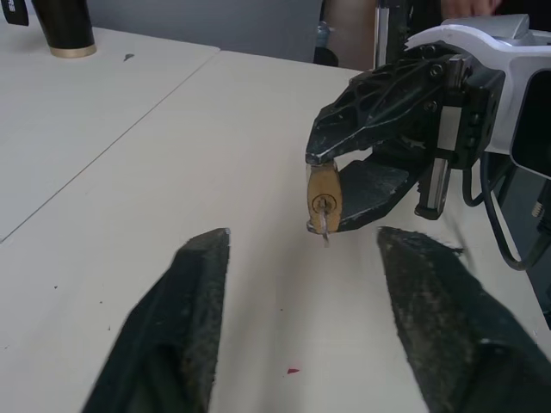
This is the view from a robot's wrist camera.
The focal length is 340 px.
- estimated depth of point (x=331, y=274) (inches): 9.6
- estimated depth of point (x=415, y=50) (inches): 6.0
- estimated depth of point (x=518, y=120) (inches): 5.8
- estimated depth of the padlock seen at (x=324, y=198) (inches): 4.5
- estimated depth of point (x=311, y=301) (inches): 9.0
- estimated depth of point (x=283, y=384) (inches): 7.4
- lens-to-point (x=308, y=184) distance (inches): 4.4
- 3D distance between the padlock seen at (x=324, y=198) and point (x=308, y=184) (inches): 0.3
